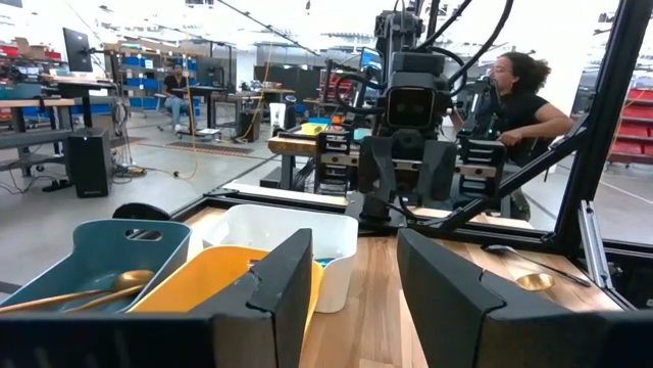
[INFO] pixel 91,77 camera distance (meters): 3.83
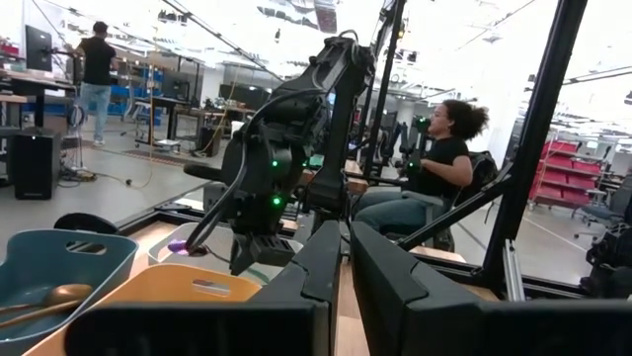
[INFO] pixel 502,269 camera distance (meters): 0.64
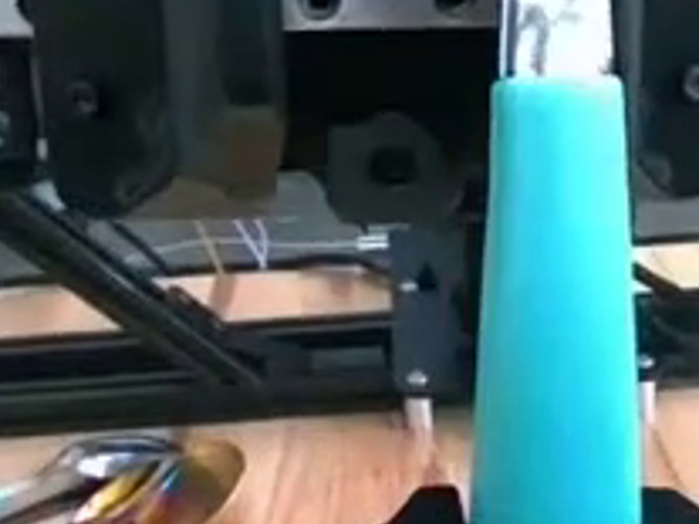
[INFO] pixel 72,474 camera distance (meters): 0.49
